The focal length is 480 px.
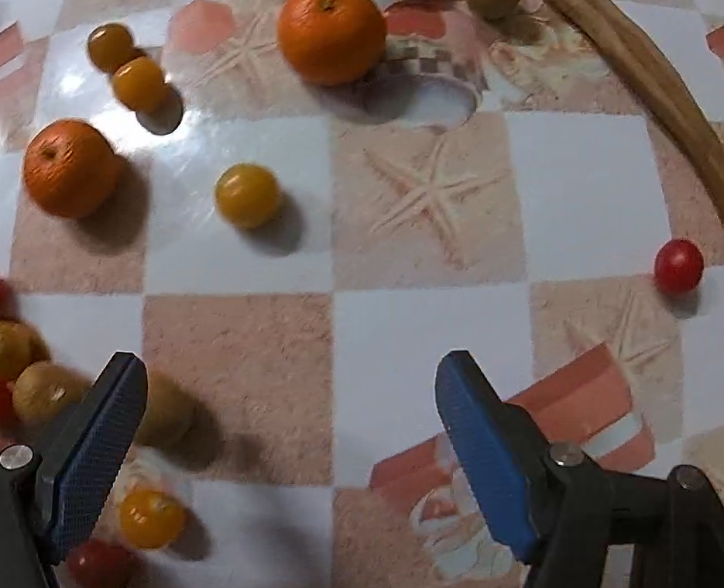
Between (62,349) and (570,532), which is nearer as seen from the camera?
(570,532)

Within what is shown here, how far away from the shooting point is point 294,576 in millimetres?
142

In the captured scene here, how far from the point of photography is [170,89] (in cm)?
16.4

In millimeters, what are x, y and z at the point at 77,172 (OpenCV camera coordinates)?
(-93, -39, 133)

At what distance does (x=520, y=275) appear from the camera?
0.510 feet

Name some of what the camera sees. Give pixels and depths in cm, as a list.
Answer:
- long wooden stick (650, 80): 15.3 cm
- brown longan (166, 410): 13.1 cm

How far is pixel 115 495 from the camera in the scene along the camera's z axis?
0.14 meters

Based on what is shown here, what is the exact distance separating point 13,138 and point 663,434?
0.966 feet

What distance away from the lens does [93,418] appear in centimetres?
8.2

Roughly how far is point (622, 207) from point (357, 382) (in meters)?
0.12

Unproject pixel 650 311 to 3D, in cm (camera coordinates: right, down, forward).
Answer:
(10.7, 1.0, 15.3)

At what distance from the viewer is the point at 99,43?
14.9 centimetres

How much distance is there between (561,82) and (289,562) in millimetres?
202

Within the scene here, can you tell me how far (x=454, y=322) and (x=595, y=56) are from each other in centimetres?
12.8

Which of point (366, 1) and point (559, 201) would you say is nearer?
point (366, 1)

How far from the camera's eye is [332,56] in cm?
14.1

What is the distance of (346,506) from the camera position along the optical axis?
14.5 centimetres

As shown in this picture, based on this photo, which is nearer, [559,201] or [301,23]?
[301,23]
